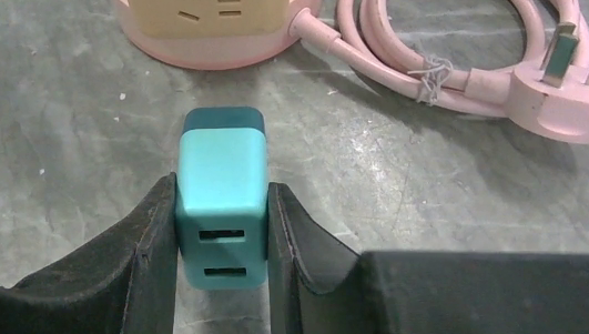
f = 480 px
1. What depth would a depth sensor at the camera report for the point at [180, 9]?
15.8 cm
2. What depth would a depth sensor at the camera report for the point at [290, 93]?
20.4 cm
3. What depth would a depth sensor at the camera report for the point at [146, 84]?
20.2 cm
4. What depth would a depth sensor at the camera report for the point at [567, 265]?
3.7 cm
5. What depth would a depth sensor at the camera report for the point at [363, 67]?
19.7 cm
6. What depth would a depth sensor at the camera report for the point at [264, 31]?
17.3 cm
